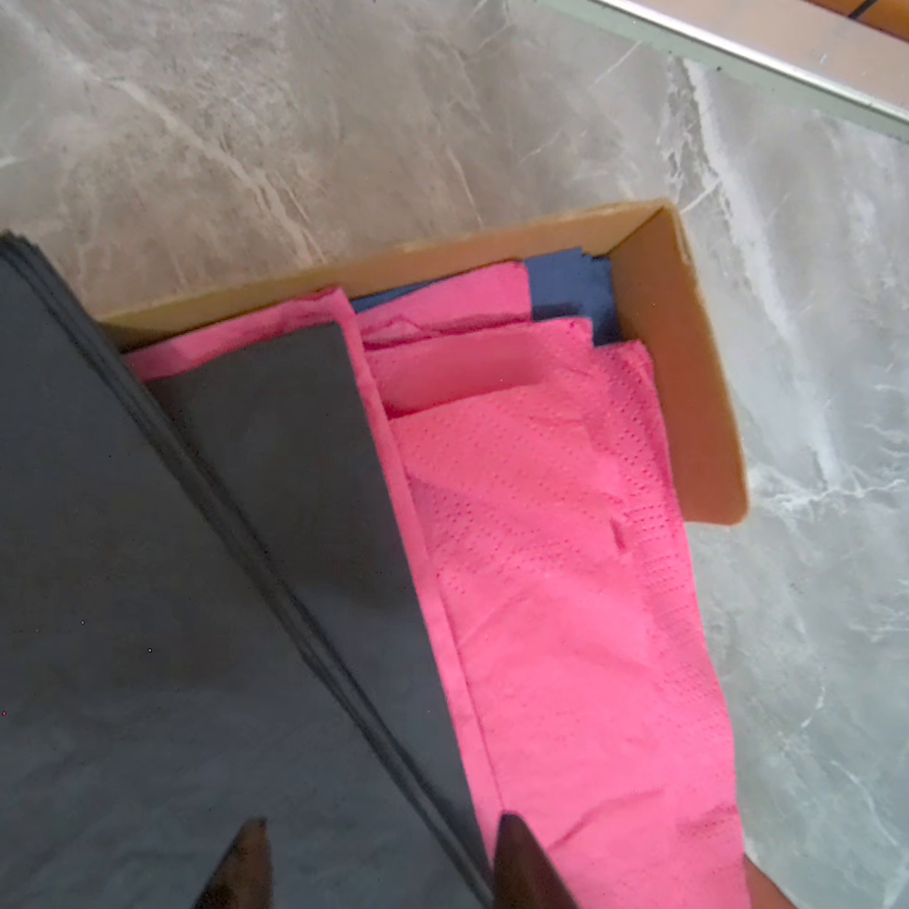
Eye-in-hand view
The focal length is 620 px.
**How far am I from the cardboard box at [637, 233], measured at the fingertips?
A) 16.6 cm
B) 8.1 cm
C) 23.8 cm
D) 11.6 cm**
D

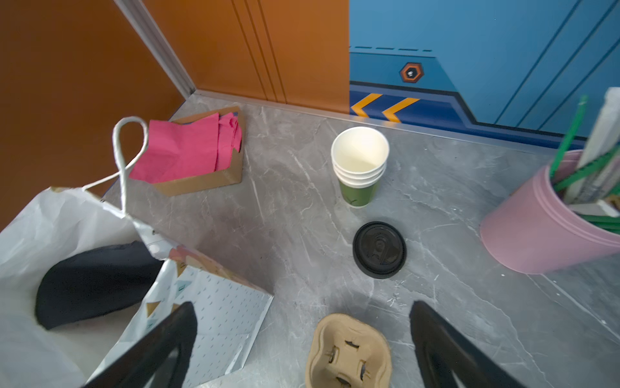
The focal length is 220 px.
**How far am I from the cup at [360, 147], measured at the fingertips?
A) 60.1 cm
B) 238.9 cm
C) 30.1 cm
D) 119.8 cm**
C

